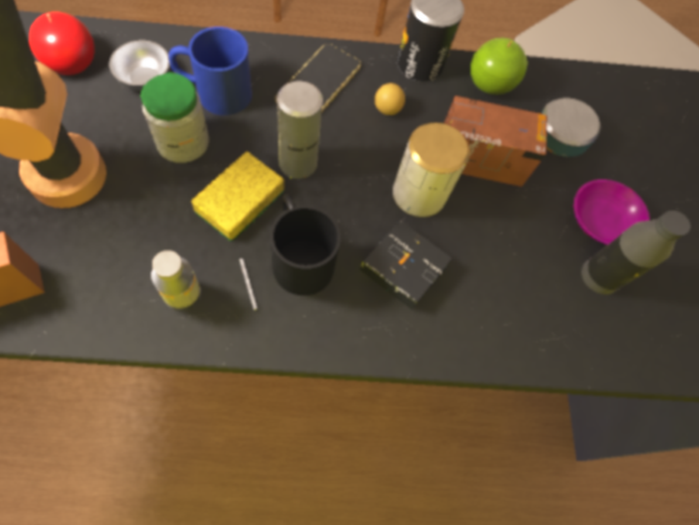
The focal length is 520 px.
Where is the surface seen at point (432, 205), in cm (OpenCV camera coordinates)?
(10.9, -7.4, 69.1)

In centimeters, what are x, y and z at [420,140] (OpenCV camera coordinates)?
(8.6, -14.6, 63.4)

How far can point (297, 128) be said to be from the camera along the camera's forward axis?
623 mm

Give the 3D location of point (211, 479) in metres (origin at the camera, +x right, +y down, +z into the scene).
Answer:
(-0.352, 0.555, 1.282)

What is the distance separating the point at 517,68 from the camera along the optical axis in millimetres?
769

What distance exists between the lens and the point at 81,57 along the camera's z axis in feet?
2.364

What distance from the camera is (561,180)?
770 millimetres

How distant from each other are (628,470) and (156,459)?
1.260 meters

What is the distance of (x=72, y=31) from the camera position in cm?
70.4

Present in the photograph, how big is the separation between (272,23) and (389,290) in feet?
5.368

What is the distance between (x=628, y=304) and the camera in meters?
0.696

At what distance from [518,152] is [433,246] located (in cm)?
16.9

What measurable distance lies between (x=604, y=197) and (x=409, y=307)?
335 mm

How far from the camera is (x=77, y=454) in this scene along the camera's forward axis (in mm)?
1269

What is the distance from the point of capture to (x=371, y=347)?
2.076ft

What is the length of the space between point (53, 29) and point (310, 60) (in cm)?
35.9

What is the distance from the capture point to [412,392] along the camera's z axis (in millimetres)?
1435
